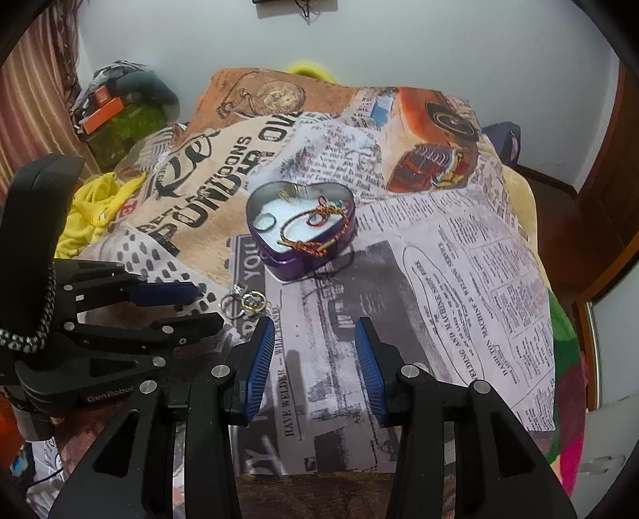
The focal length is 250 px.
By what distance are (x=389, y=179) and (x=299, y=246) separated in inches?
6.48

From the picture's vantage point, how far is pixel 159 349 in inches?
4.38

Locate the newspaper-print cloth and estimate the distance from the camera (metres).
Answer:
[439, 260], 0.195 metres

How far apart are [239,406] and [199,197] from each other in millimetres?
242

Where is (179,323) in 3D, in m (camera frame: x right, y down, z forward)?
(-0.083, 0.037, 0.135)

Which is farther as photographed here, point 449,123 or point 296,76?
point 296,76

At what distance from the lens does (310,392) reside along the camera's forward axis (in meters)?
0.138

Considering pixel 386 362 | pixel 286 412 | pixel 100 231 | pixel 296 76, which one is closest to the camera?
pixel 386 362

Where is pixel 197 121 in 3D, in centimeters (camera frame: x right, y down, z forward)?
(-28.7, -36.0, 49.9)

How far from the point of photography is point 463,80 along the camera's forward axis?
2.788ft

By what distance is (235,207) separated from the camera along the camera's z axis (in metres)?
0.255

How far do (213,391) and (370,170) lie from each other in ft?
0.904

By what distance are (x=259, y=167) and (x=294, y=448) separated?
27.8 centimetres

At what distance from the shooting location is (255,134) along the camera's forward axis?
0.316m

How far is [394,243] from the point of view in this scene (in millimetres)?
212

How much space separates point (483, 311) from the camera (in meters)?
0.158

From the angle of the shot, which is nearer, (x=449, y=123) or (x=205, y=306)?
(x=205, y=306)

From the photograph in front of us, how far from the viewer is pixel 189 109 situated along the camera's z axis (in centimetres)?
128.6
